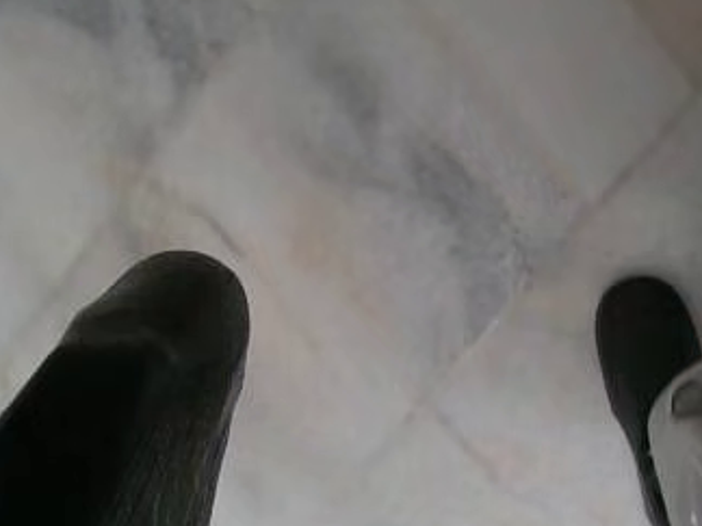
The distance from the camera to the point at <211, 107> is 24.7 in.
In this image, the depth of the point at <445, 390> is roughly 23.8 in.
As far as I can tell, the point at <657, 360> is 21.0 in from the camera.
